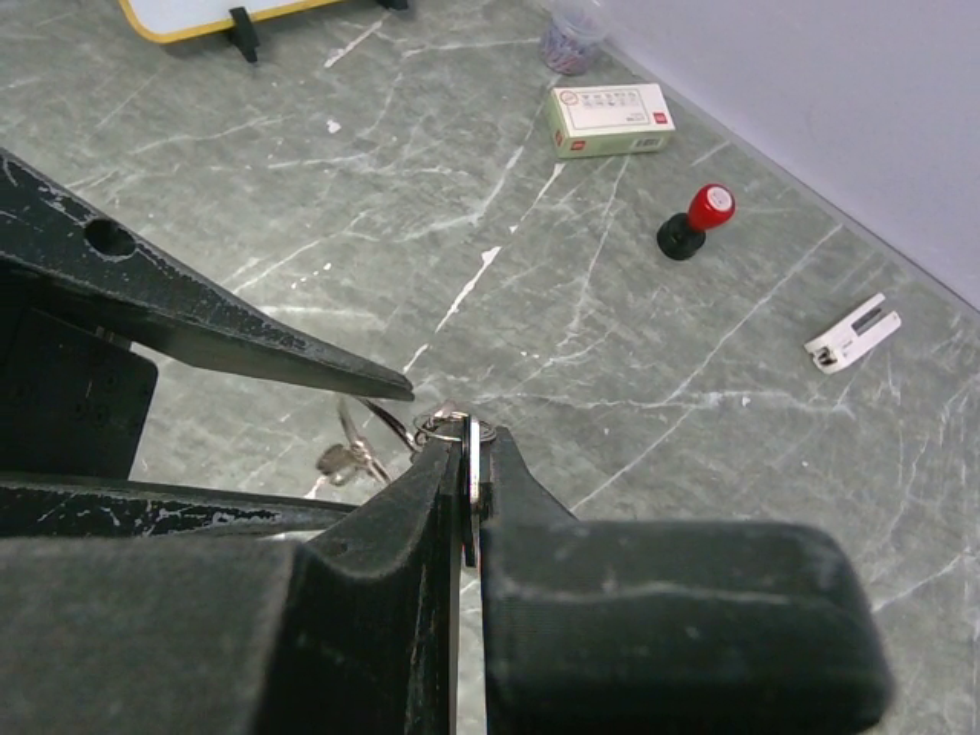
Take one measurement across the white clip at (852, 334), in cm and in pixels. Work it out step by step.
Real span ~ 3.7 cm
Edge pixels: (843, 320), (866, 353)
Span in the image = sqrt((866 - 843)**2 + (353 - 320)**2) = 40 px
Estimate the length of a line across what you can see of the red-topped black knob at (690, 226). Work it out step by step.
Real span ~ 7.8 cm
Edge pixels: (664, 253), (727, 190)
Span in the image = sqrt((727 - 664)**2 + (253 - 190)**2) = 89 px
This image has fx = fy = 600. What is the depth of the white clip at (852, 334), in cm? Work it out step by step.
Distance from the camera = focal length * real span / span in the image = 600 * 3.7 / 40 = 55.5 cm
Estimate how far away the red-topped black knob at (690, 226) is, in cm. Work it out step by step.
Distance from the camera = focal length * real span / span in the image = 600 * 7.8 / 89 = 52.6 cm
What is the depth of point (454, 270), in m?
0.508
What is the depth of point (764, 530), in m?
0.034
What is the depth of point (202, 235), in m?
0.465
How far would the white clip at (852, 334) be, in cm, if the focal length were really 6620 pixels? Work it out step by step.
Distance from the camera = focal length * real span / span in the image = 6620 * 3.7 / 40 = 612.4 cm
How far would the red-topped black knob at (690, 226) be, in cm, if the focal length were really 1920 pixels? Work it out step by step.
Distance from the camera = focal length * real span / span in the image = 1920 * 7.8 / 89 = 168.3 cm
